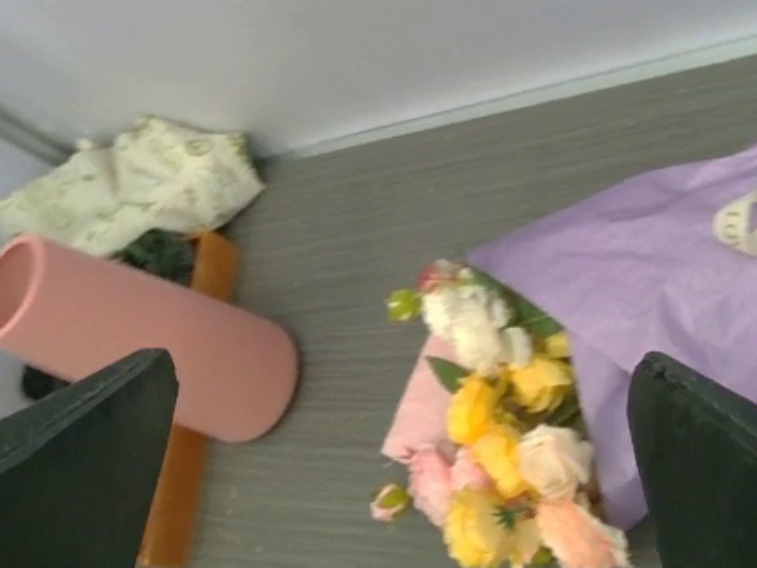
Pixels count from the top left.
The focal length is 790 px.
Q: If your eyes travel up the frame, which of the vase or the cream rose at pixel (552, 450) is the final one they meet?
A: The vase
Q: If this photo were rotated 180 degrees, would the vase end up to the left or right of the cream rose at pixel (552, 450)?
A: Right
Q: Interpolating halfway from the vase toward the cream rose at pixel (552, 450), is the new point to the left or right of where you started?
A: Right
